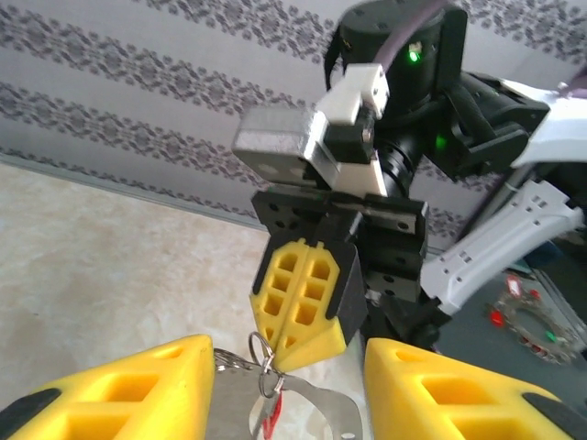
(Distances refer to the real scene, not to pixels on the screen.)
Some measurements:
**Question:** need distance point [488, 138] to point [116, 300]
**Answer:** 0.479 meters

**Question:** between point [116, 300] and point [441, 349] which is further from camera
**Answer:** point [441, 349]

**Question:** What's the length of the vector from point [472, 31] to point [59, 224]?
**Answer:** 0.730 meters

**Question:** Tell me how far into the scene point [472, 31] sits, measured from the camera.
**Answer:** 0.577 meters

**Question:** What distance separates point [261, 339] from point [198, 225]?
**Answer:** 0.505 meters

